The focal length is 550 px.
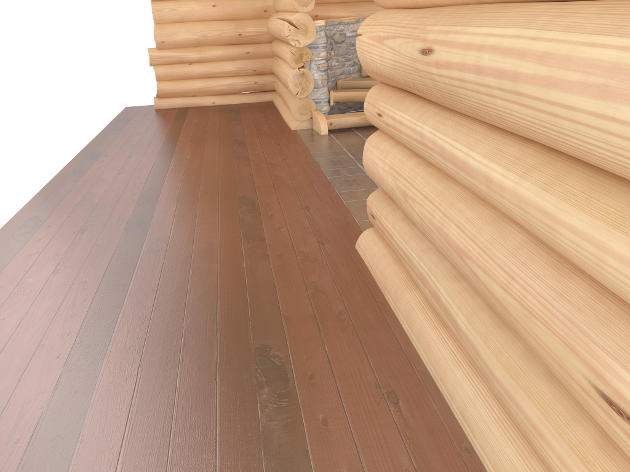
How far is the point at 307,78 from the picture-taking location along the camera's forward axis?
25.8 feet

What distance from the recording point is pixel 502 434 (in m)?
2.06

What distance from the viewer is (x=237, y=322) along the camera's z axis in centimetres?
315

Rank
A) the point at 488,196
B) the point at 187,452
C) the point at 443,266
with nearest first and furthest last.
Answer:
the point at 488,196 < the point at 187,452 < the point at 443,266

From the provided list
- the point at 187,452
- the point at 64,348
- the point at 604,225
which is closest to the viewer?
the point at 604,225

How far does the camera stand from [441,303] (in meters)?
2.61

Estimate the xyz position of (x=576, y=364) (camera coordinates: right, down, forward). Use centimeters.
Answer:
(72, 35, 150)

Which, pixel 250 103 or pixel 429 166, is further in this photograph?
pixel 250 103

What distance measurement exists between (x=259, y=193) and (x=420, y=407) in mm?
3363

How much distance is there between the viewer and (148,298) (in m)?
3.47

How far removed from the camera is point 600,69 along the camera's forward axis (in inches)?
51.2

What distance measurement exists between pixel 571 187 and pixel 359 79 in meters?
7.68

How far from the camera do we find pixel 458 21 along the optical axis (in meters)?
2.18

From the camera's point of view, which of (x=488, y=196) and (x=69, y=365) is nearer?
(x=488, y=196)

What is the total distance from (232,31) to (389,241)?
26.7 feet

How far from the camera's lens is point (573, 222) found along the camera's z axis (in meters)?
1.51

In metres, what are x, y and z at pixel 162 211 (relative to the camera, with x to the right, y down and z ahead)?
(-1.41, -0.23, 5.04)

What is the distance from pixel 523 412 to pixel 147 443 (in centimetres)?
150

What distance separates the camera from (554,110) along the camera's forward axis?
1488 millimetres

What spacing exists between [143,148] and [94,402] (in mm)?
5527

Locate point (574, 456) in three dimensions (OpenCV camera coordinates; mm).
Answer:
(777, 661, 1636)

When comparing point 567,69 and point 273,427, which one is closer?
point 567,69

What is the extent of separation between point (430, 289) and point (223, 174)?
3842 millimetres
